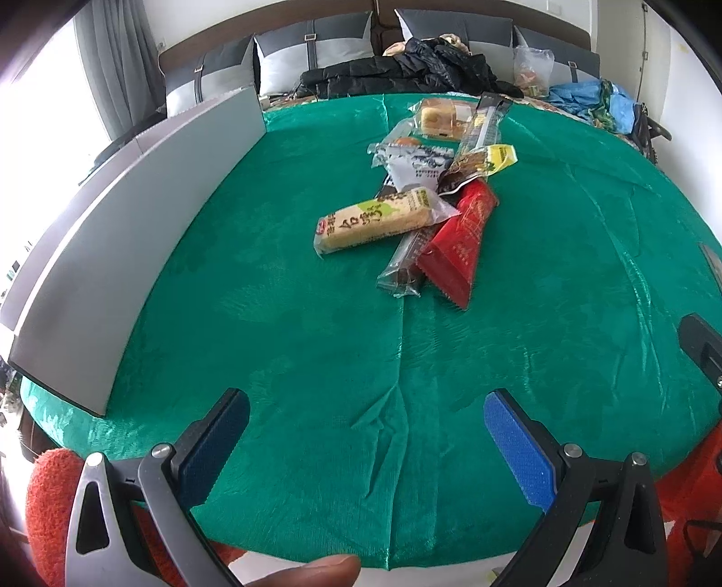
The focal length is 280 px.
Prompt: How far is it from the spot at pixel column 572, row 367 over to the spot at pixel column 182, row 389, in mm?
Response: roughly 242 mm

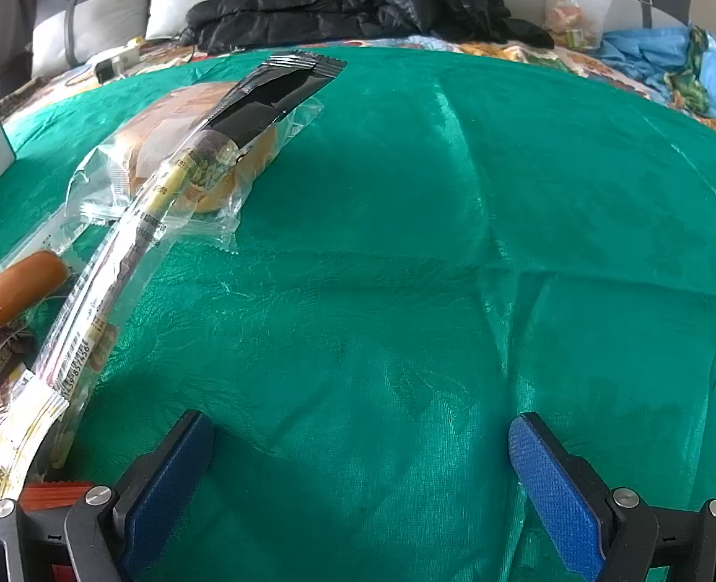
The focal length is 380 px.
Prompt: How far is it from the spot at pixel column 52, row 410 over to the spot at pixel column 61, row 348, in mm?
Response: roughly 22 mm

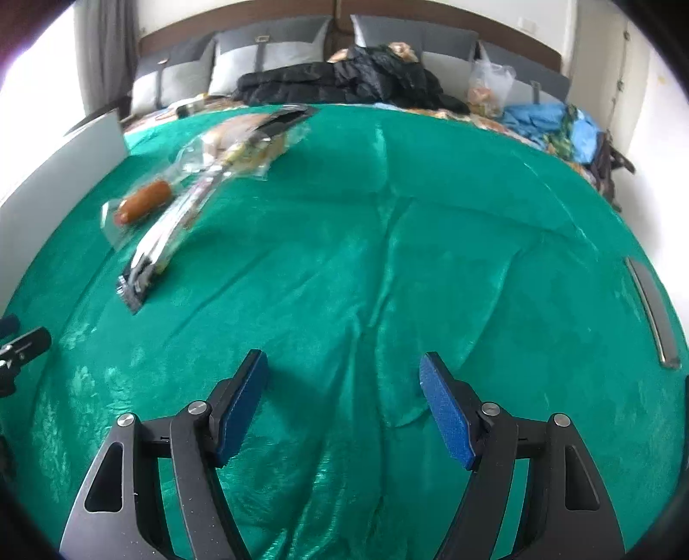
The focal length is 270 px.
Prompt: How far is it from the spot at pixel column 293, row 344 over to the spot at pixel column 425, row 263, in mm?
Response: roughly 98 mm

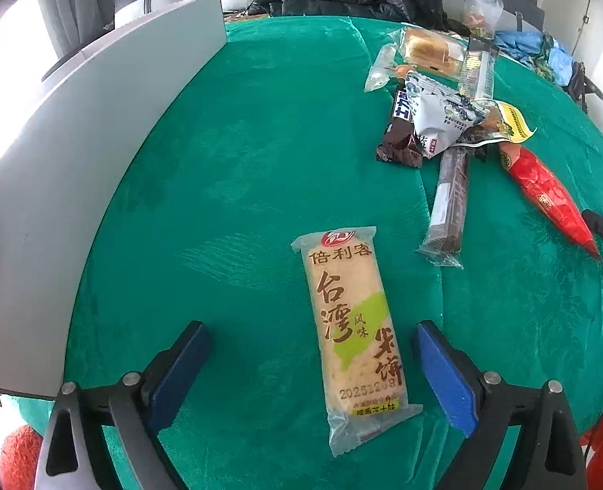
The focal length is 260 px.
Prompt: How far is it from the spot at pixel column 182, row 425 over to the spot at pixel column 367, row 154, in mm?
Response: roughly 192 mm

